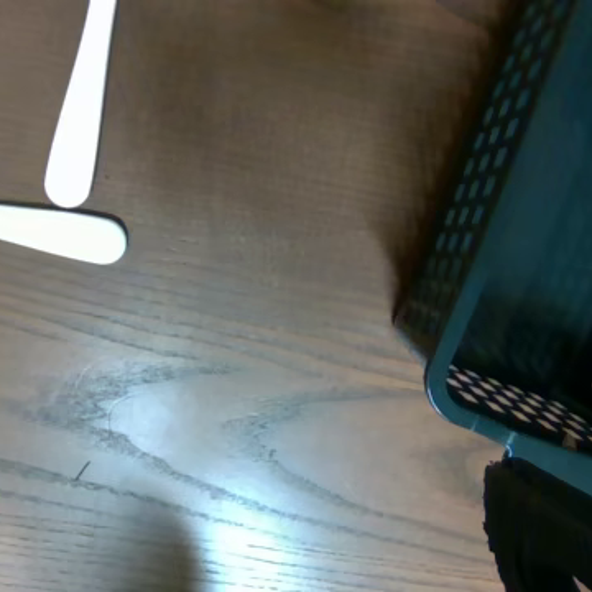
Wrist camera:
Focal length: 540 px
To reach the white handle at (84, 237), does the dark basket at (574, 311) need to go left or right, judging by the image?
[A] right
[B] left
B

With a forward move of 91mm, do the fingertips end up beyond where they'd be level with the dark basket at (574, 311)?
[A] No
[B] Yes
A

